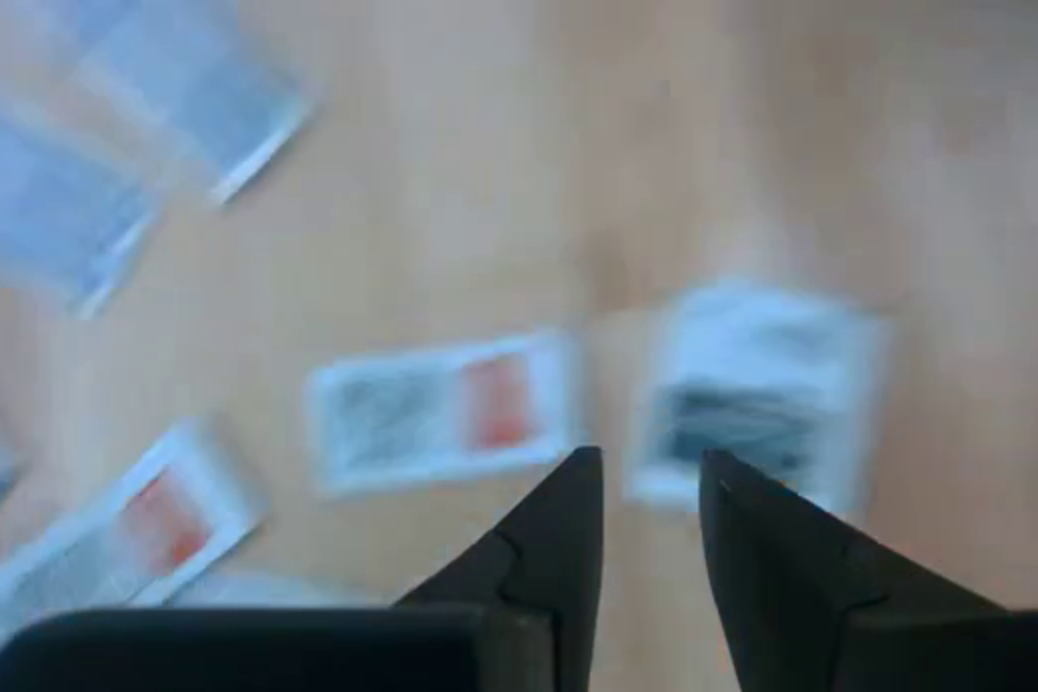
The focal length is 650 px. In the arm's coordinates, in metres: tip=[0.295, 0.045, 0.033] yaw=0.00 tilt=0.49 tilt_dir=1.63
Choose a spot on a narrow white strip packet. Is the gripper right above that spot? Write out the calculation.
Narrow white strip packet: at (427, 417)
Where the gripper would land: (643, 467)
Offset right in the picture: about -0.052 m
Offset up in the picture: about 0.012 m
Picture right, in the arm's axes = (cos(yaw), sin(yaw)) = (cos(0.00), sin(0.00)) = (1.000, 0.000)
Picture up, in the arm's axes = (-sin(yaw), cos(yaw)) = (0.000, 1.000)
Move = offset right * picture right + offset up * picture up = -0.052 * (1.000, 0.000) + 0.012 * (0.000, 1.000) = (-0.052, 0.012) m
Goal = tip + move = (0.295, 0.045) + (-0.052, 0.012) = (0.243, 0.057) m
Length of the move = sqrt((-0.052)^2 + 0.012^2) = 0.053 m
Lined up (within 0.02 m)? 0.053 >= 0.02, so no
